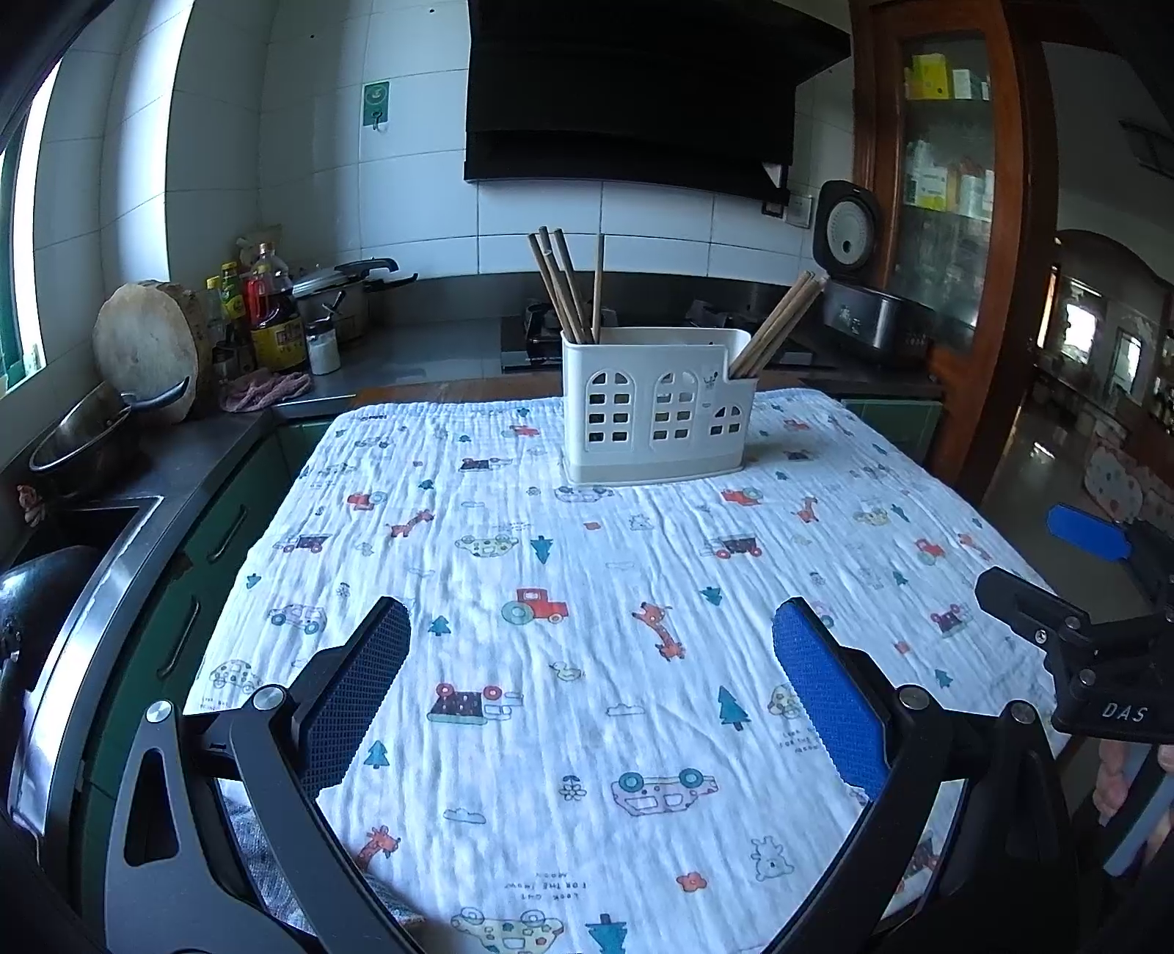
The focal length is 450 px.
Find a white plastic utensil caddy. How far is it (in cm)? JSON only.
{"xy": [654, 409], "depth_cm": 41.5}
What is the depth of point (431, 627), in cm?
28.8
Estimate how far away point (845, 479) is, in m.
0.47
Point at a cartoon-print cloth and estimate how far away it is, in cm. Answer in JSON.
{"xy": [593, 759], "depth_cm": 21.3}
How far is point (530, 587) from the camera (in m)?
0.33
